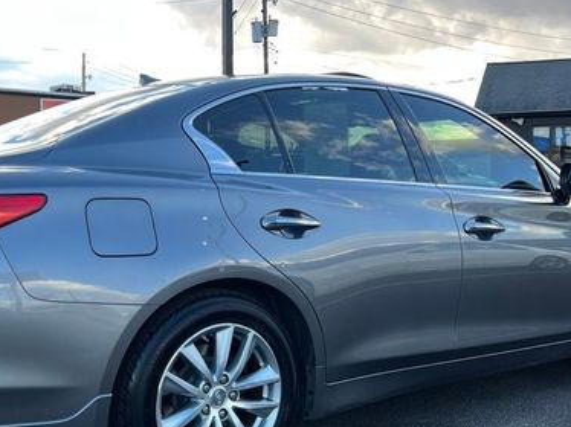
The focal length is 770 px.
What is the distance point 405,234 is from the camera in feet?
11.1

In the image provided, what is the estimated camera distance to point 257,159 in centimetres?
313

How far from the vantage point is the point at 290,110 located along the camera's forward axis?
3364 millimetres

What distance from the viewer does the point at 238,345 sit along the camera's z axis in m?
2.89

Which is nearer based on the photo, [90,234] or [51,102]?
[90,234]

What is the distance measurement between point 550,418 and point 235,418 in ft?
6.09

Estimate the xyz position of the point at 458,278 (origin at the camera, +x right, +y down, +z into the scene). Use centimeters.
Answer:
(79, 30, 354)

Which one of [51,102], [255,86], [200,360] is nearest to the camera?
[200,360]

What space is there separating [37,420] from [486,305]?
217cm

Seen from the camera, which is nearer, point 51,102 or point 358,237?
point 358,237

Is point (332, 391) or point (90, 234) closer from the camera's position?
point (90, 234)

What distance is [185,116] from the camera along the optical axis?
9.94 feet

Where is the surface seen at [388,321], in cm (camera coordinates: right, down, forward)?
(44, 46, 330)

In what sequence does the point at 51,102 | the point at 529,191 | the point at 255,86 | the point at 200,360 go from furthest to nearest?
the point at 51,102 → the point at 529,191 → the point at 255,86 → the point at 200,360

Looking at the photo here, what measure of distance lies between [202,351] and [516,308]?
177 centimetres

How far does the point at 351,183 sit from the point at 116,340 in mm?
1287

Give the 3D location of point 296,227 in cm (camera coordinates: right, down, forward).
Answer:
(4, 6, 304)

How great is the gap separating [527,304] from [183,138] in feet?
6.50

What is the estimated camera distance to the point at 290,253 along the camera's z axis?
2985mm

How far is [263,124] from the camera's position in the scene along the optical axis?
10.6 ft

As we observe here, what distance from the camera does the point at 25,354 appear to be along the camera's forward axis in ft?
7.80

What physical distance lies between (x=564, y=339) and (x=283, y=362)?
188 centimetres

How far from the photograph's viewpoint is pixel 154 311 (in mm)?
2626
